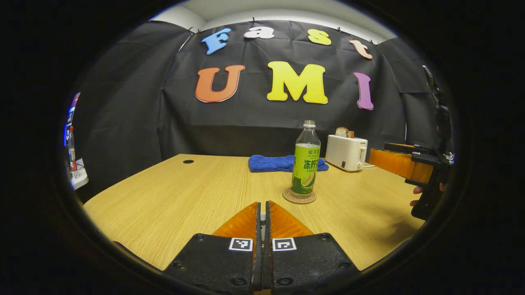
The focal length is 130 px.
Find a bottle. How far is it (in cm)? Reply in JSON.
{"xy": [307, 142], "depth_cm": 26.5}
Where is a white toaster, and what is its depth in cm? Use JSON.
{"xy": [345, 156], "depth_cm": 46.7}
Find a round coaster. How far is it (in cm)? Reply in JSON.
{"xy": [300, 199], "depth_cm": 29.2}
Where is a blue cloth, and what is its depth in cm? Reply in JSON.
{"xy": [263, 164], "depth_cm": 52.4}
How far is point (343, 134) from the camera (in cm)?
51.6
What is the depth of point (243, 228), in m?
0.089
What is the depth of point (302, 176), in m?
0.281
